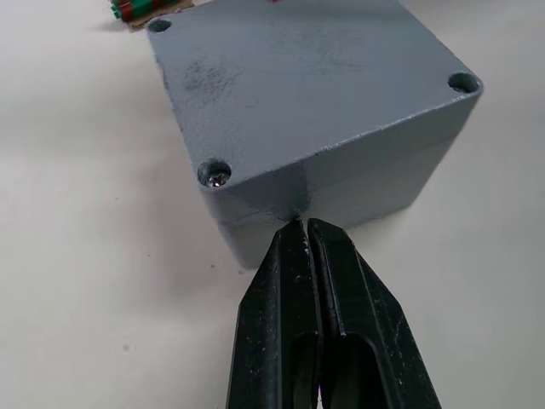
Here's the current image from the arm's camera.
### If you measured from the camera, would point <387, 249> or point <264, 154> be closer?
point <264, 154>

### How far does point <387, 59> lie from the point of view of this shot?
92 millimeters

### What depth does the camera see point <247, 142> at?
82 millimeters

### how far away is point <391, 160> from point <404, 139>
8 millimeters

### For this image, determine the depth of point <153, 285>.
123 millimeters

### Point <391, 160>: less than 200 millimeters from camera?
yes

